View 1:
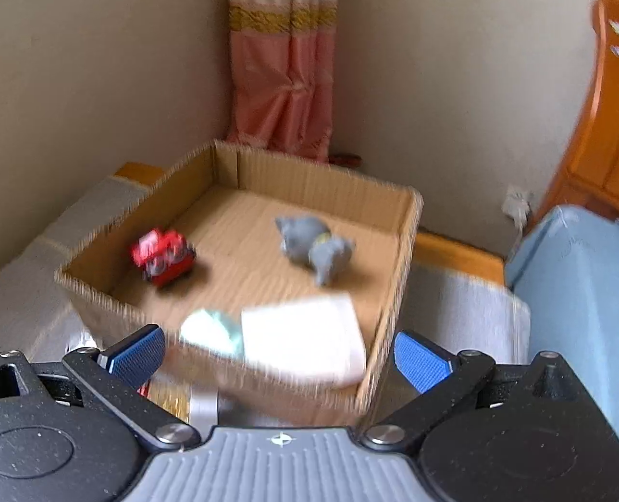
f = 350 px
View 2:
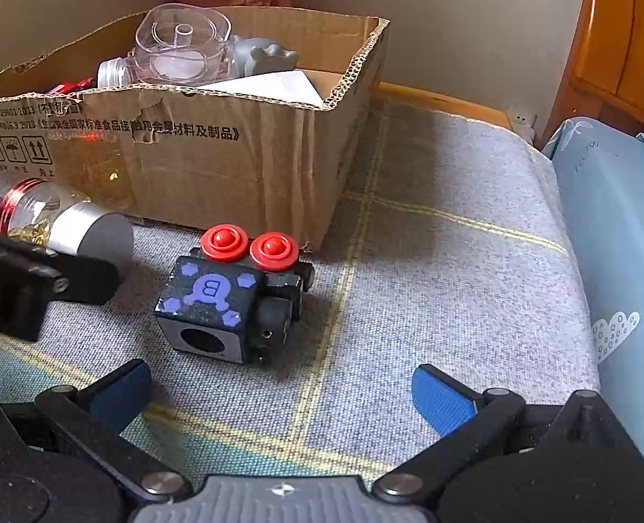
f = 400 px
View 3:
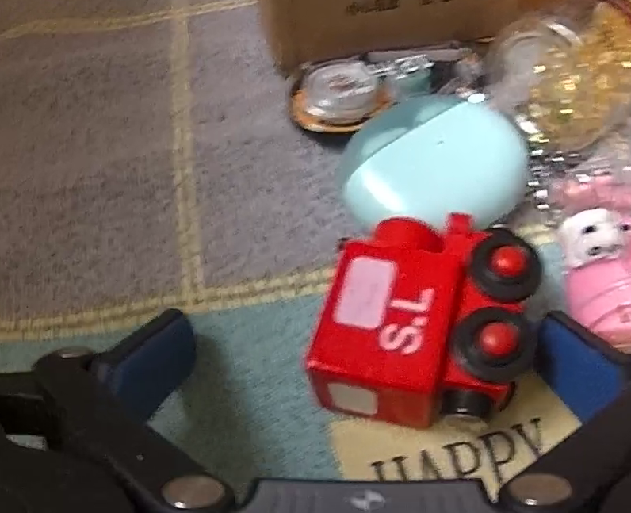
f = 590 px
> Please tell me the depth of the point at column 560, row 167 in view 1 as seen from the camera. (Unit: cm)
79.8 cm.
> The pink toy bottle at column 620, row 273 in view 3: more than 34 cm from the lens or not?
No.
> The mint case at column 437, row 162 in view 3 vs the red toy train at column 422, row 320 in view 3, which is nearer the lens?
The red toy train.
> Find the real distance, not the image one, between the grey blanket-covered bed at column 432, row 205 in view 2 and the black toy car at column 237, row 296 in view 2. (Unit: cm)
14.6 cm.
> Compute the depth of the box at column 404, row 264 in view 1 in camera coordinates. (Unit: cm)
28.3 cm.
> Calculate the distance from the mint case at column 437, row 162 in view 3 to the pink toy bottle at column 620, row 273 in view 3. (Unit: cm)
6.0 cm.
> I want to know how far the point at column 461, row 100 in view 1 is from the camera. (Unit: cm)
89.9 cm.
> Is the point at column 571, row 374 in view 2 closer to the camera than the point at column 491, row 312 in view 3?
No.
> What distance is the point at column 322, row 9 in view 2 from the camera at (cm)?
91.3 cm.
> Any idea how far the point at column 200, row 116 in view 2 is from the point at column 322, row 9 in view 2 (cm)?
97.6 cm.
